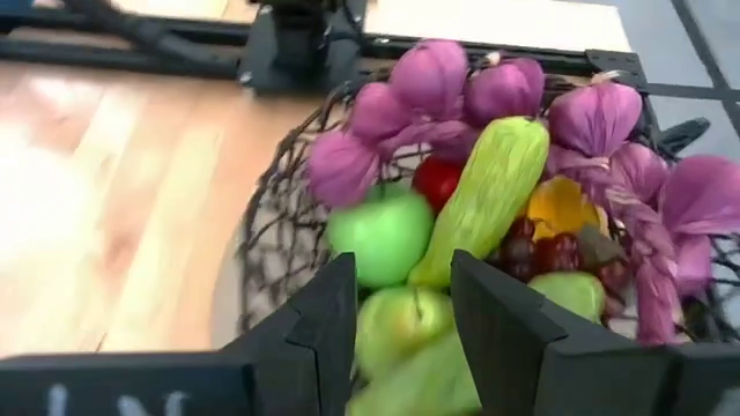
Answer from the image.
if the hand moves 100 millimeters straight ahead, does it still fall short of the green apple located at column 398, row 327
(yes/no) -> no
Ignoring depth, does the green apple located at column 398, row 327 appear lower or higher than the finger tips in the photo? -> lower
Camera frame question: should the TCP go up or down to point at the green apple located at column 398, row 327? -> down
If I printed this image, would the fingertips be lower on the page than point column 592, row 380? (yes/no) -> no
